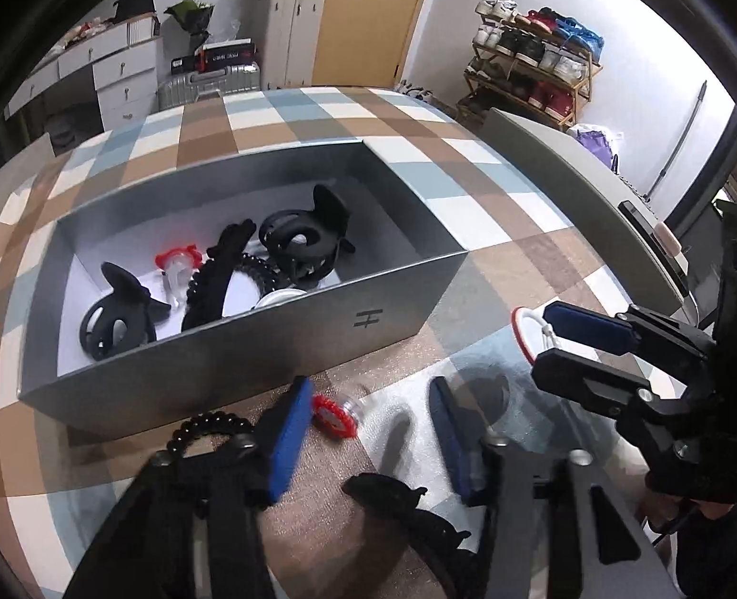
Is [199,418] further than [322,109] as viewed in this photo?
No

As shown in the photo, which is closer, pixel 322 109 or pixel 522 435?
pixel 522 435

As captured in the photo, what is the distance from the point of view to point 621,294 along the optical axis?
0.239 meters

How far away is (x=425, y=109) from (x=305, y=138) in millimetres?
267

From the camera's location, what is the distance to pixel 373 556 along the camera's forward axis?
89mm

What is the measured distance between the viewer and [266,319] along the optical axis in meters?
0.080

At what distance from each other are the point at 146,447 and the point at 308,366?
91mm

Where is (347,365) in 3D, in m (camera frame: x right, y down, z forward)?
(-0.010, 0.032, 0.140)

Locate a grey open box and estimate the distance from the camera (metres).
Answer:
(284, 334), 0.092 metres

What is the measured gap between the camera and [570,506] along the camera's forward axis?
0.045 metres

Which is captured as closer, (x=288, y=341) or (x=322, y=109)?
(x=288, y=341)

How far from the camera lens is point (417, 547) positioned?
9.3 cm

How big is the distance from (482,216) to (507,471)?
0.231m

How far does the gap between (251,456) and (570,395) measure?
113mm

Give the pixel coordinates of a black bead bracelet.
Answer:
(208, 427)

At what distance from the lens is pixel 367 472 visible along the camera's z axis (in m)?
0.106

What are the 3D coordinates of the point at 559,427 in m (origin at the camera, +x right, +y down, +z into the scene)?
(0.117, 0.077, 0.139)

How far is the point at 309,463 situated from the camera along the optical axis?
0.360 ft

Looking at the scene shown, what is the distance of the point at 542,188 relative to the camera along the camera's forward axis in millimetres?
354
